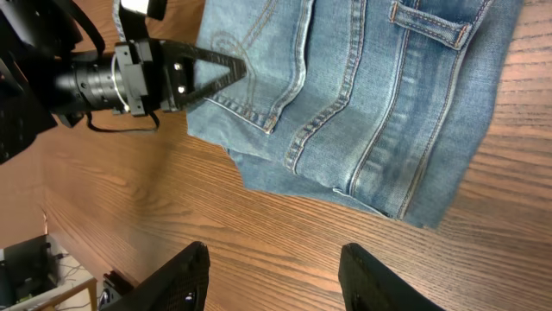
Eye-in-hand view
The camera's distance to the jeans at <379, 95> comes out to 24cm.
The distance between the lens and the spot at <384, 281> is 7cm.
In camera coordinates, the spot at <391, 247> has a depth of 25cm.
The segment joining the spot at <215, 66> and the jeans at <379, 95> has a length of 15cm.
